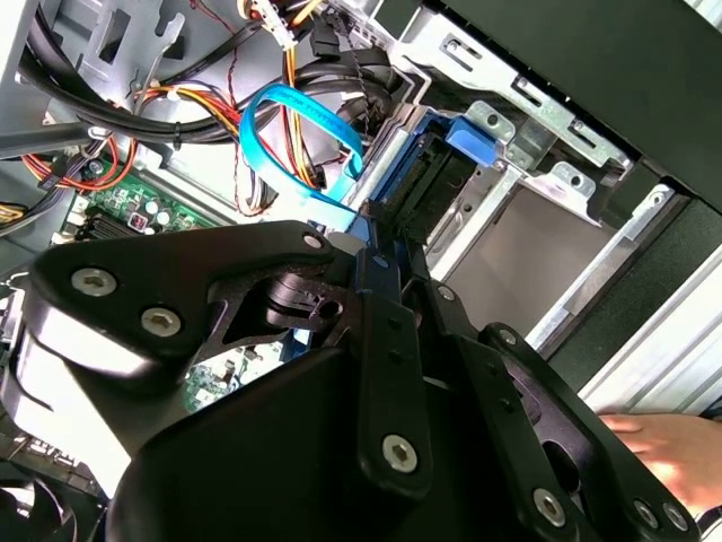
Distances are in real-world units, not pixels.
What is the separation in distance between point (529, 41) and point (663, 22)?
37 millimetres

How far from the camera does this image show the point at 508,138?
146 mm

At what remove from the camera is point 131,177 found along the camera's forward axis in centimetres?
29.5

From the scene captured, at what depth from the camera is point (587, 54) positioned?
0.409 ft

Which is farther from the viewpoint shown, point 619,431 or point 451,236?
point 619,431

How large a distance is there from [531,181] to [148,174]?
0.828 ft

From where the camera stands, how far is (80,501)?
323 millimetres

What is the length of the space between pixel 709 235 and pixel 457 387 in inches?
4.40

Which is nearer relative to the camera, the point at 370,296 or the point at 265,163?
the point at 370,296

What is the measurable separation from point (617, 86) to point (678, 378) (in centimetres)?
34.2

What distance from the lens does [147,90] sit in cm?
23.6

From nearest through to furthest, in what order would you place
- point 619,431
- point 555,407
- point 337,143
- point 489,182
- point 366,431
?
point 366,431, point 555,407, point 489,182, point 337,143, point 619,431

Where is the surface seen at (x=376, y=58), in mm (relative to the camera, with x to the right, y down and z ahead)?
(9, -108, 229)

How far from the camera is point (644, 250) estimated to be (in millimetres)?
146

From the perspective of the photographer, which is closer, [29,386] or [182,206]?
[29,386]

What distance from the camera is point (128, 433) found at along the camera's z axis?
0.214ft

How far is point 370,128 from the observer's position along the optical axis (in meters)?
0.259

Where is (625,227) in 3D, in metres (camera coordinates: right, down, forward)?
(0.089, -0.014, 0.149)

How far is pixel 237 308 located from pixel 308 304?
0.019 metres

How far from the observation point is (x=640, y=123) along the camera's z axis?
0.430 ft

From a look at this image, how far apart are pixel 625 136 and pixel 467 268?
0.596 ft

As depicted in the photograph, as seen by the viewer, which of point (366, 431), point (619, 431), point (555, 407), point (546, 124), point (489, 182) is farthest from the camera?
point (619, 431)

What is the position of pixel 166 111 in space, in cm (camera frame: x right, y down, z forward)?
(-12.7, -10.3, 29.1)
